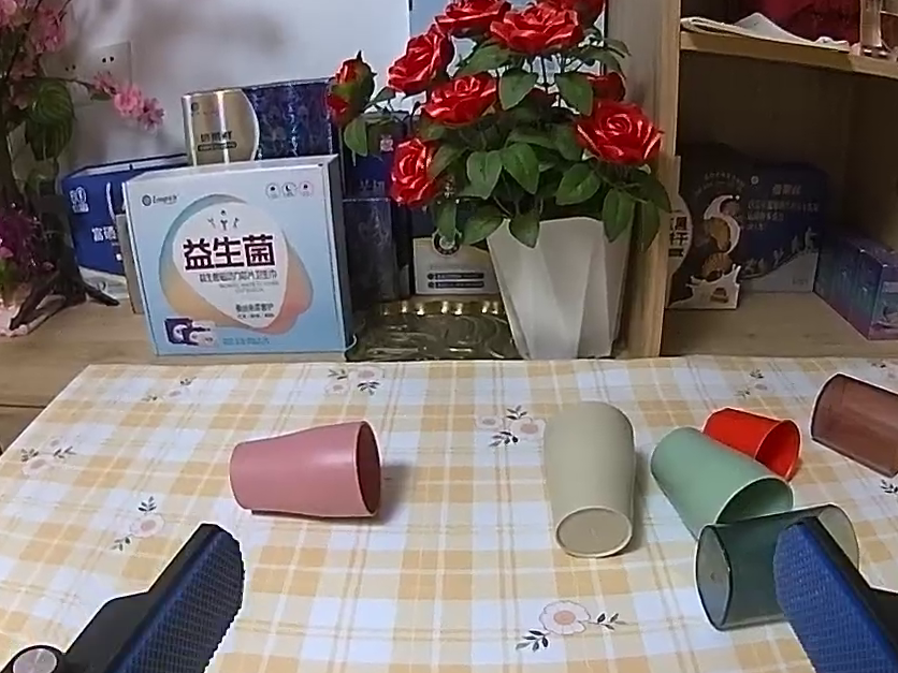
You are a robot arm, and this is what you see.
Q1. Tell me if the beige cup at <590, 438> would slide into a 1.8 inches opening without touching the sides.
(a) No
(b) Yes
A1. (a)

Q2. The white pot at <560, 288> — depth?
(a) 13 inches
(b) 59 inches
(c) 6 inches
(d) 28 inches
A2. (d)

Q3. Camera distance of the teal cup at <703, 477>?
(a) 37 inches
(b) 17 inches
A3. (b)

